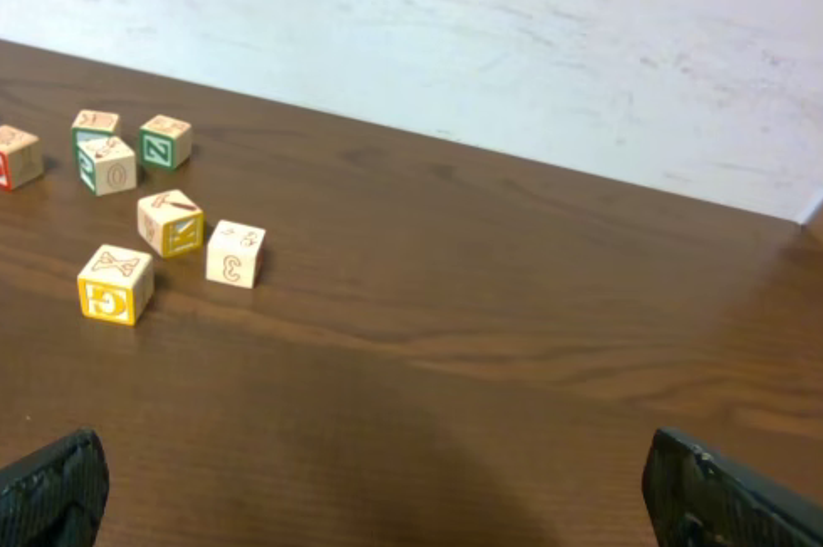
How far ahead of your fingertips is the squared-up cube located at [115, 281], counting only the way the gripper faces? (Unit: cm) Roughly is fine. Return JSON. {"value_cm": 19}
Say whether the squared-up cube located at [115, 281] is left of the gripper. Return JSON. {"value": true}
